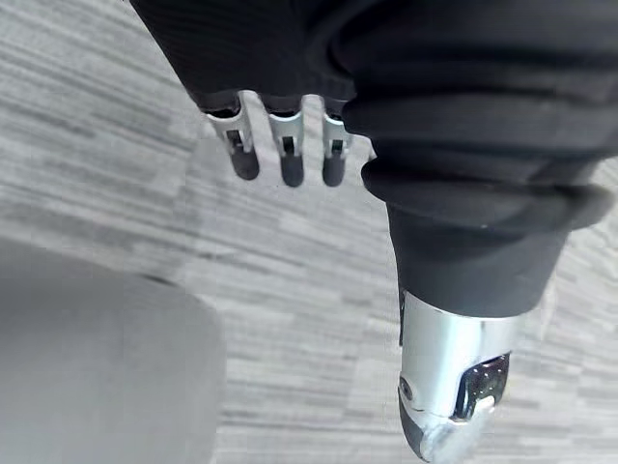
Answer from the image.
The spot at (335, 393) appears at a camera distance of 60.4 cm.
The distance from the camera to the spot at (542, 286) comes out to 6.7 cm.
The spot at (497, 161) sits 4.9 cm from the camera.
